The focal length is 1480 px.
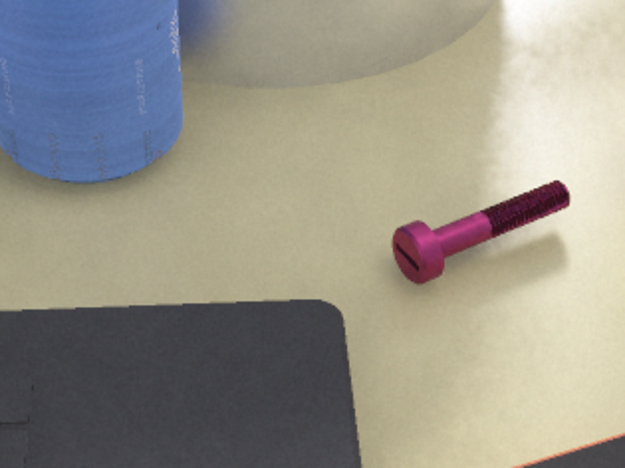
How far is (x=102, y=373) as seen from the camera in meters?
0.417

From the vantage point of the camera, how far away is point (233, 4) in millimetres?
514

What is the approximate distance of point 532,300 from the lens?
459mm

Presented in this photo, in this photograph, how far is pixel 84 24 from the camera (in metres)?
0.448

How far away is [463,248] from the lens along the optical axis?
46.3cm

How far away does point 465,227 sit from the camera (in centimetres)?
46.2

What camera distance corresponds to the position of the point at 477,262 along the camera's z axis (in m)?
0.471
